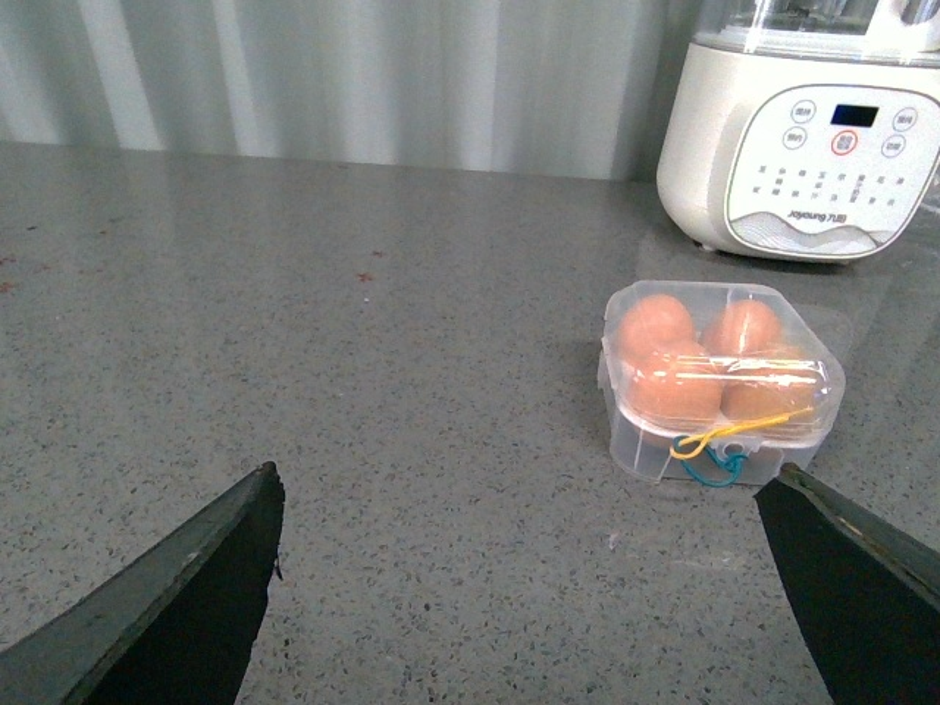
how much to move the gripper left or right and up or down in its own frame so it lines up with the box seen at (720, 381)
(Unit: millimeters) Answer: Right: 103 mm, down: 68 mm
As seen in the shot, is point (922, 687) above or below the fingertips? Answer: Below
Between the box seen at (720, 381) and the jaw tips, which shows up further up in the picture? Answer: The box seen at (720, 381)
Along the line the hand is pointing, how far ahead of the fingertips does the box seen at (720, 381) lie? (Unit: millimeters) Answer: About 142 mm
